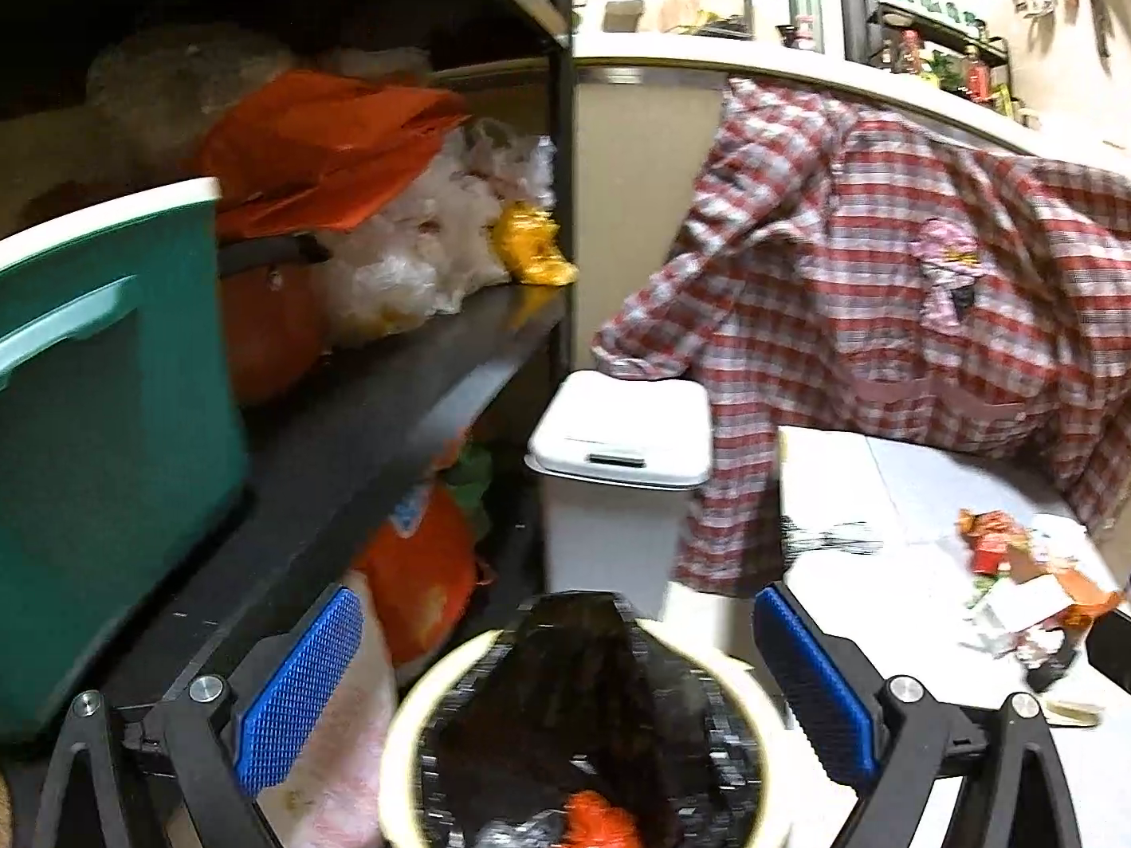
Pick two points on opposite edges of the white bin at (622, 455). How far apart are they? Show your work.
Physical size ≈ 18.3 cm
Edge pixels: (527, 462), (688, 504)
Size in pixels = √((688 - 527)² + (504 - 462)²) = 166 px
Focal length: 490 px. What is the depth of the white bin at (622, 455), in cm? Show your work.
Distance = focal length · physical size / size in pixels = 490 · 18.3 / 166 = 54.0 cm
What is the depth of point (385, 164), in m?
0.307
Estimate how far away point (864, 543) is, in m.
0.415
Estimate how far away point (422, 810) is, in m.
0.256
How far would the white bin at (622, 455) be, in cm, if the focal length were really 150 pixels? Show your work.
Distance = focal length · physical size / size in pixels = 150 · 18.3 / 166 = 16.5 cm
